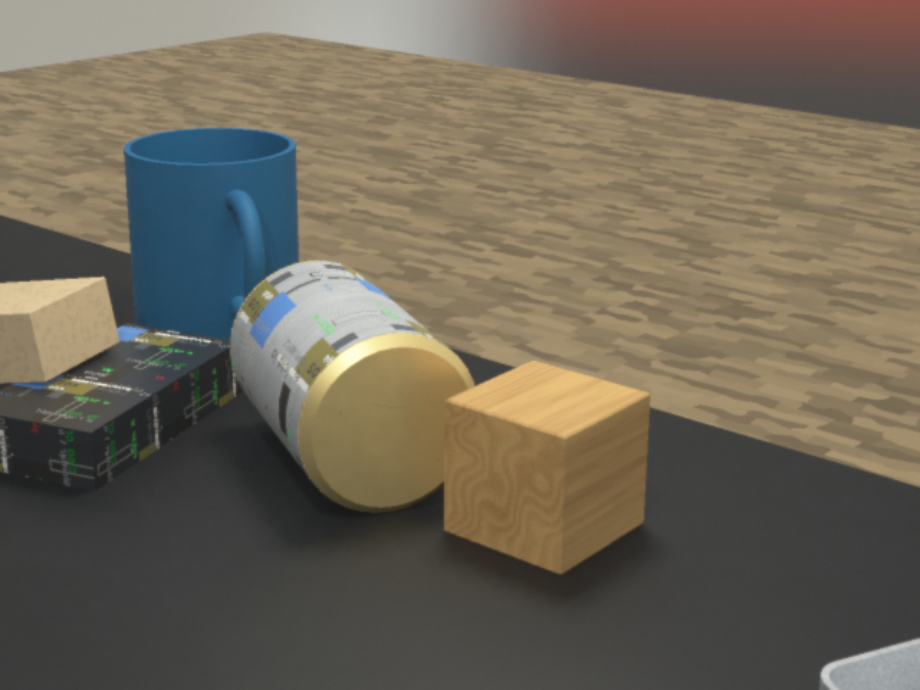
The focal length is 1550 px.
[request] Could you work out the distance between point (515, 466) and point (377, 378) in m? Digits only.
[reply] 0.06
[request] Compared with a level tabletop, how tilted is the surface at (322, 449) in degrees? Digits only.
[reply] 90
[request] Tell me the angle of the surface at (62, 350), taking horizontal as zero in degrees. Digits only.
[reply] 80
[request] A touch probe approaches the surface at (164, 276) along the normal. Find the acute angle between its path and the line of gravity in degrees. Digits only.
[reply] 90
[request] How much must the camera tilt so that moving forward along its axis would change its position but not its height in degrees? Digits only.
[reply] 20
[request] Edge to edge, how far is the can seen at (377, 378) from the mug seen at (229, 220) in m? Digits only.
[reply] 0.06
